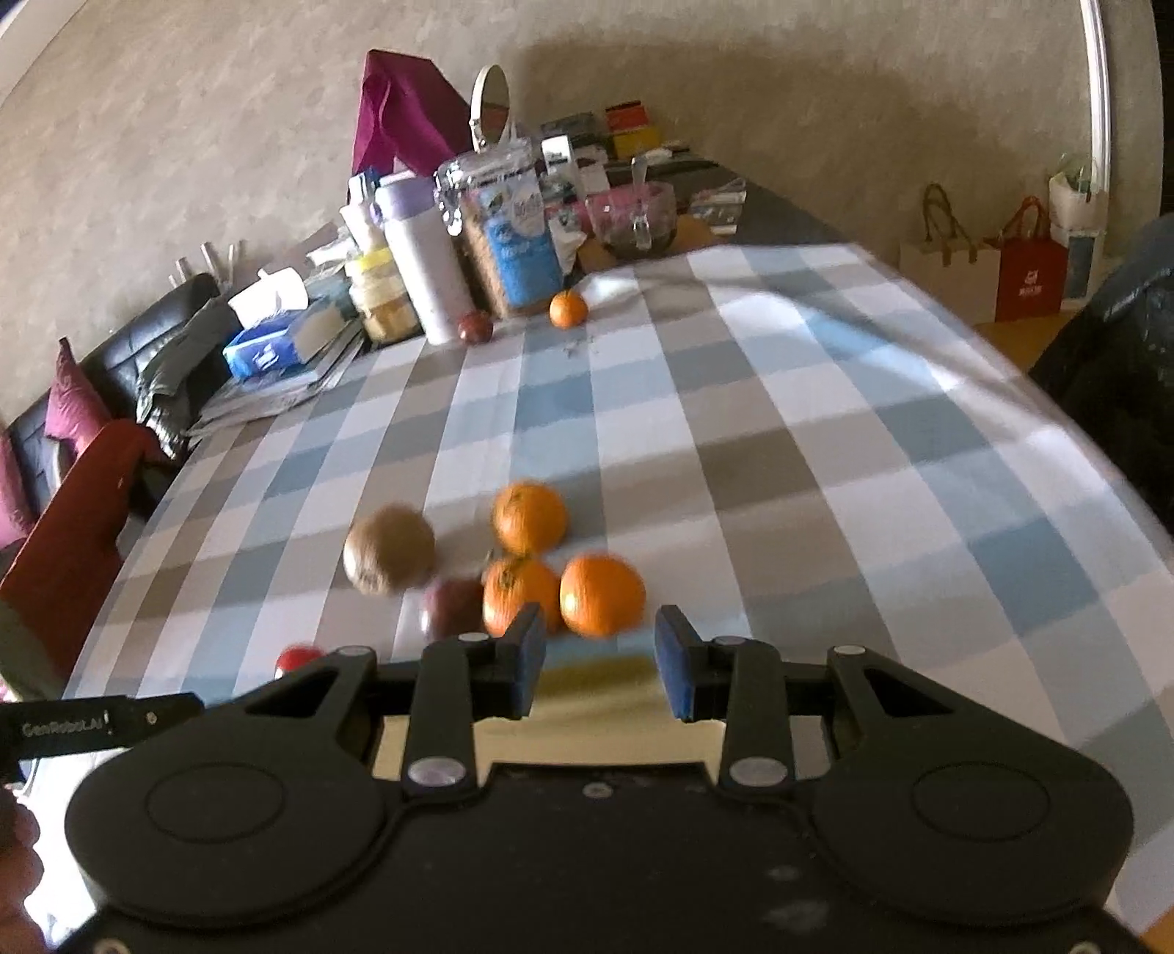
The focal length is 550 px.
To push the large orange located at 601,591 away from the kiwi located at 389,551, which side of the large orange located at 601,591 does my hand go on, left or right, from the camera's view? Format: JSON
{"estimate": "left"}
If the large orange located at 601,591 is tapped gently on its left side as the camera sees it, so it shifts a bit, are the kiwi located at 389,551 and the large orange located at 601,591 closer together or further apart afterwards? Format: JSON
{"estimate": "further apart"}
